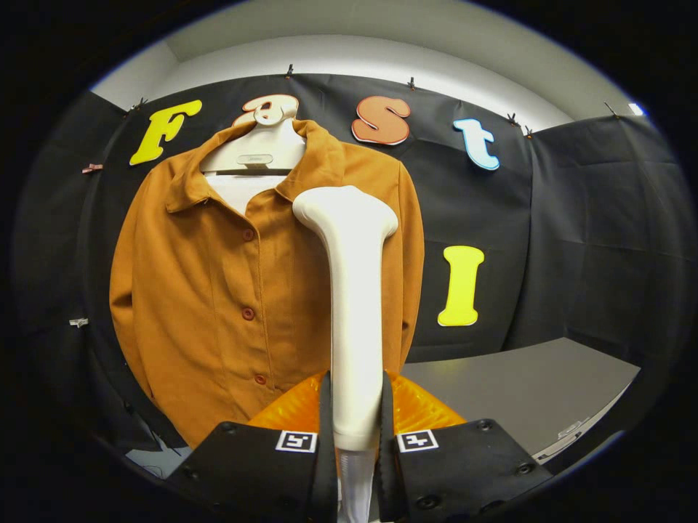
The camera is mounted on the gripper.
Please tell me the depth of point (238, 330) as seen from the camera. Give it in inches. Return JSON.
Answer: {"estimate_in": 9.1}
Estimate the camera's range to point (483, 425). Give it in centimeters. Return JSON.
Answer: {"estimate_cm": 5.6}
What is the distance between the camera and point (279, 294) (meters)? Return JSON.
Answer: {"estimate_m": 0.239}
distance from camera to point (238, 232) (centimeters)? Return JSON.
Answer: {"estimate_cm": 23.4}
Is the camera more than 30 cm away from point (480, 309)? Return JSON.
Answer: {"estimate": true}
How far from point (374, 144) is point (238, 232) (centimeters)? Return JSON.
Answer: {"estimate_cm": 61.5}
